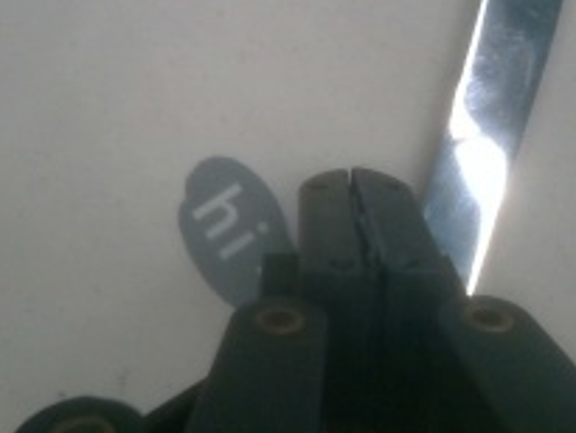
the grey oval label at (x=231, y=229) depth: 118 millimeters
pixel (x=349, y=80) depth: 120 millimeters
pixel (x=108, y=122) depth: 119 millimeters
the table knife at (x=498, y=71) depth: 120 millimeters
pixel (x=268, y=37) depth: 120 millimeters
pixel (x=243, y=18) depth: 121 millimeters
